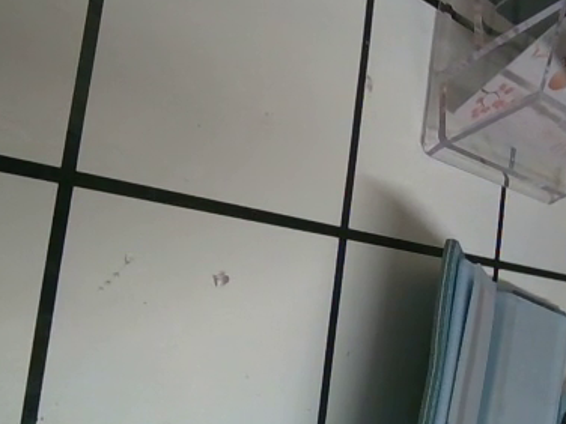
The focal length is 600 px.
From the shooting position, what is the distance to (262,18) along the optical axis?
18.7 cm

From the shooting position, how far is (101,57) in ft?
0.503

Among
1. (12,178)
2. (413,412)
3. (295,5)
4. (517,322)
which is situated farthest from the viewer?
(517,322)

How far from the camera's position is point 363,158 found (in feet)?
0.710

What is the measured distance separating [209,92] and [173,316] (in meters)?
0.066

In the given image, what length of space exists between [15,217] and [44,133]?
2.2cm

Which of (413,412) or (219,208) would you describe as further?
(413,412)

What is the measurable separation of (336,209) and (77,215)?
92 mm

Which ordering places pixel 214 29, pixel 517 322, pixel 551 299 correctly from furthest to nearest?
pixel 551 299 > pixel 517 322 > pixel 214 29

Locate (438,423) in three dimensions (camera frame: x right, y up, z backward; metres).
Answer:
(0.050, -0.068, -0.191)

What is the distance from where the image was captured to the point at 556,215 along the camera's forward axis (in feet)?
1.013

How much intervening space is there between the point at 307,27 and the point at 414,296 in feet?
0.362

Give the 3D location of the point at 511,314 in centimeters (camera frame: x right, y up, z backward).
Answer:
(9.8, -4.5, -25.9)

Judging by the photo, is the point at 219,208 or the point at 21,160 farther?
the point at 219,208

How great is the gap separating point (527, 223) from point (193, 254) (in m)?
0.187

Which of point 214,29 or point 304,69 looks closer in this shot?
point 214,29

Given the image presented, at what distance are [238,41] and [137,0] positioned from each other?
34 mm

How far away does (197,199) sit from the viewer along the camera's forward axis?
172mm

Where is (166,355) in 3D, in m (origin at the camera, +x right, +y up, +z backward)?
(-0.033, -0.040, -0.165)

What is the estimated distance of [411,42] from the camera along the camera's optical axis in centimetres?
23.4

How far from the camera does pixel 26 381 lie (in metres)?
0.141

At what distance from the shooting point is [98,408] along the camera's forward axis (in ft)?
0.500

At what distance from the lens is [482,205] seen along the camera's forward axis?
0.871 feet
